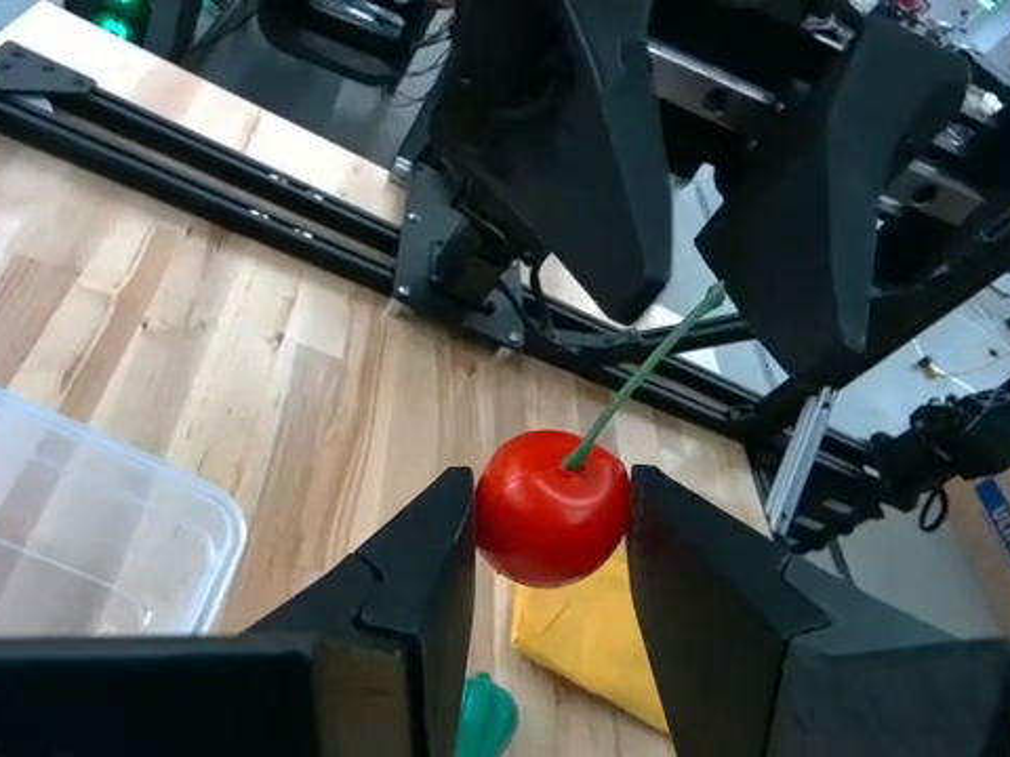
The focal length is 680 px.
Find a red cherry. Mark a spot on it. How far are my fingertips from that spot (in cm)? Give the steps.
Where the fingertips would meet: at (562, 503), depth ≈ 11.0 cm
Red cherry: at (552, 512), depth ≈ 9.6 cm
Ahead = object depth − fingertip depth = 9.6 − 11.0 = -1.4 cm
Right of the fingertips ≈ -0.3 cm
Down from the fingertips ≈ -0.1 cm
Distance = √(ahead² + right² + down²) = √((-1.4)² + (-0.3)² + (-0.1)²) = 1.4 cm
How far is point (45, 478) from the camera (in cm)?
35.1
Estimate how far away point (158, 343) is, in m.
0.438
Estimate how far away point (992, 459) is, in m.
0.758
